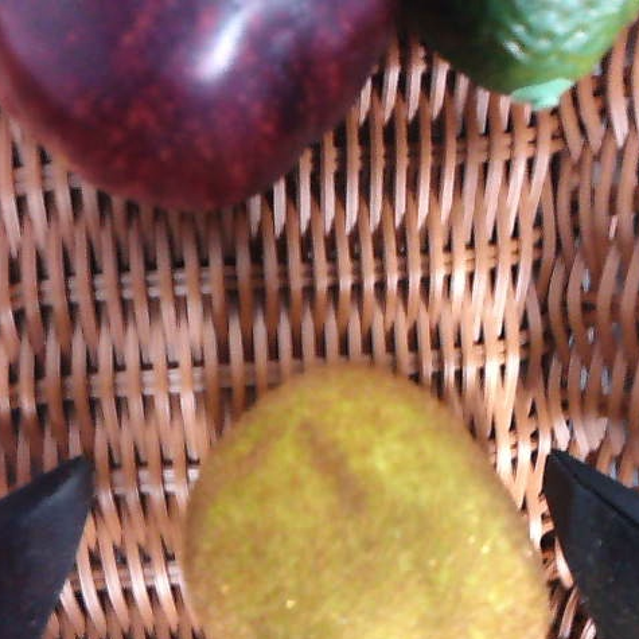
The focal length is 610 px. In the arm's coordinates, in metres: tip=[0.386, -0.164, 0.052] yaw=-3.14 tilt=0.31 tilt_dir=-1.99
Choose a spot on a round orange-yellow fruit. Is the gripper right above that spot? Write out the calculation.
Round orange-yellow fruit: pixel (365, 518)
Spot straight below the gripper: (325, 470)
Error right in the picture: about 0.002 m
Error up in the picture: about 0.003 m
Picture right, in the arm's axes = (cos(yaw), sin(yaw)) = (cos(-3.14), sin(-3.14)) = (-1.000, -0.002)
Picture up, in the arm's axes = (-sin(yaw), cos(yaw)) = (0.002, -1.000)
Move = error right * picture right + error up * picture up = 0.002 * (-1.000, -0.002) + 0.003 * (0.002, -1.000) = (-0.002, -0.003) m
Target = tip + move = (0.386, -0.164) + (-0.002, -0.003) = (0.384, -0.167) m
Distance to move = sqrt((-0.002)^2 + (-0.003)^2) = 0.004 m
Lined up (within 0.02 m)? 0.004 < 0.02, so yes
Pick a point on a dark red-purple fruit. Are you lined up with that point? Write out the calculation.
Dark red-purple fruit: pixel (170, 89)
Spot straight below the gripper: (325, 470)
Error right in the picture: about -0.024 m
Error up in the picture: about 0.062 m
Picture right, in the arm's axes = (cos(yaw), sin(yaw)) = (cos(-3.14), sin(-3.14)) = (-1.000, -0.002)
Picture up, in the arm's axes = (-sin(yaw), cos(yaw)) = (0.002, -1.000)
Move = error right * picture right + error up * picture up = -0.024 * (-1.000, -0.002) + 0.062 * (0.002, -1.000) = (0.024, -0.062) m
Target = tip + move = (0.386, -0.164) + (0.024, -0.062) = (0.410, -0.226) m
Distance to move = sqrt(0.024^2 + (-0.062)^2) = 0.066 m
Lined up (within 0.02 m)? 0.066 >= 0.02, so no
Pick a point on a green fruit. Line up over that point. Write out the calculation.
Green fruit: pixel (525, 39)
Spot straight below the gripper: (325, 470)
Error right in the picture: about 0.028 m
Error up in the picture: about 0.075 m
Picture right, in the arm's axes = (cos(yaw), sin(yaw)) = (cos(-3.14), sin(-3.14)) = (-1.000, -0.002)
Picture up, in the arm's axes = (-sin(yaw), cos(yaw)) = (0.002, -1.000)
Move = error right * picture right + error up * picture up = 0.028 * (-1.000, -0.002) + 0.075 * (0.002, -1.000) = (-0.028, -0.075) m
Target = tip + move = (0.386, -0.164) + (-0.028, -0.075) = (0.358, -0.239) m
Distance to move = sqrt((-0.028)^2 + (-0.075)^2) = 0.080 m
Lined up already (within 0.02 m)? 0.080 >= 0.02, so no
